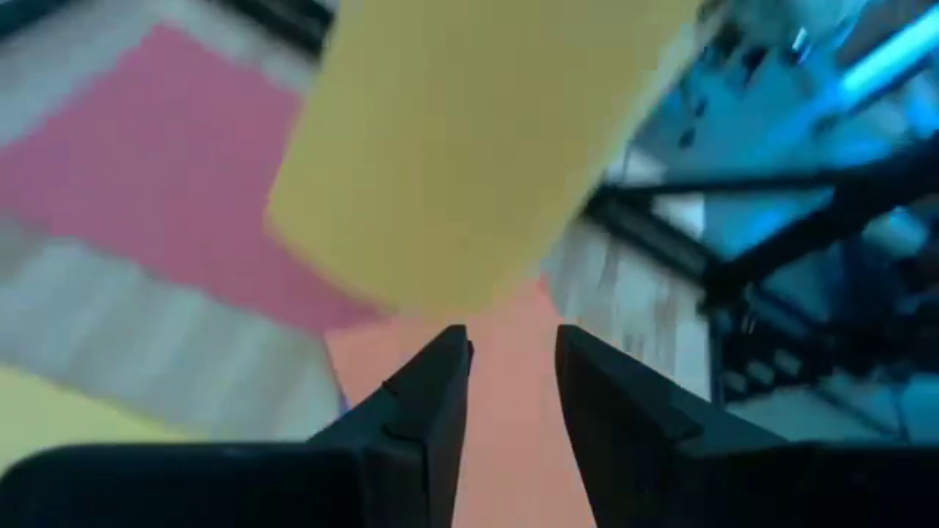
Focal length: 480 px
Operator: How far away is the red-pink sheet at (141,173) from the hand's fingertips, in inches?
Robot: 15.1
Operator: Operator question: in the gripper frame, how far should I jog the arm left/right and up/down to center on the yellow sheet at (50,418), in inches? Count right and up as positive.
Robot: (-10.0, -4.7)
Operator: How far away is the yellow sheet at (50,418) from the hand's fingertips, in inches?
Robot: 12.1
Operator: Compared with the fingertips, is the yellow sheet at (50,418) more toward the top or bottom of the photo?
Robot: bottom
